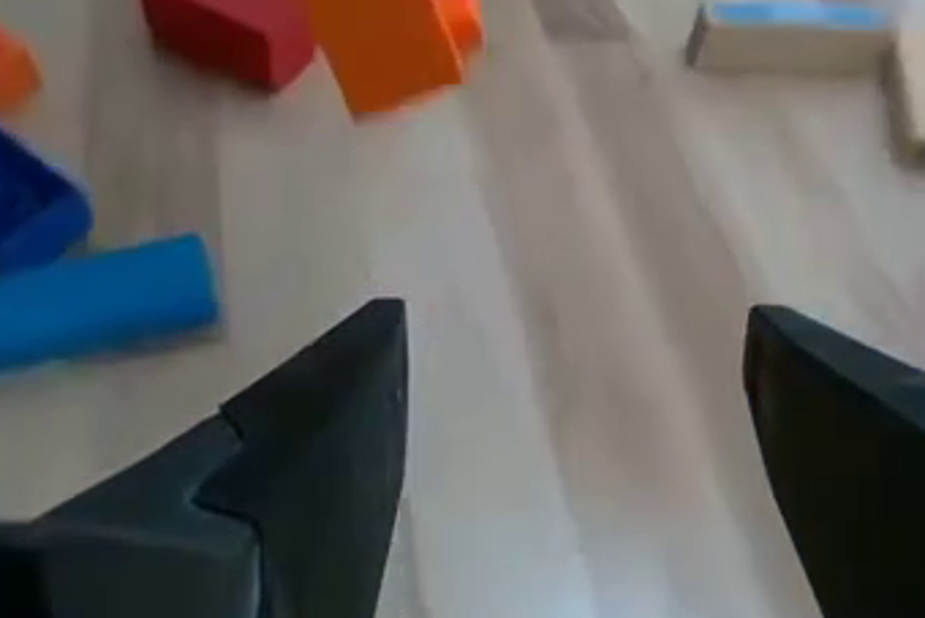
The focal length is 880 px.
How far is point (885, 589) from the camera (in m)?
0.07
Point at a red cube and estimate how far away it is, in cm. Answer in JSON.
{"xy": [224, 9], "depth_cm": 31.0}
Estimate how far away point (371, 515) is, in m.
0.09
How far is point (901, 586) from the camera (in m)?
0.07
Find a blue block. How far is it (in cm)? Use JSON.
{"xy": [66, 309], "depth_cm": 24.8}
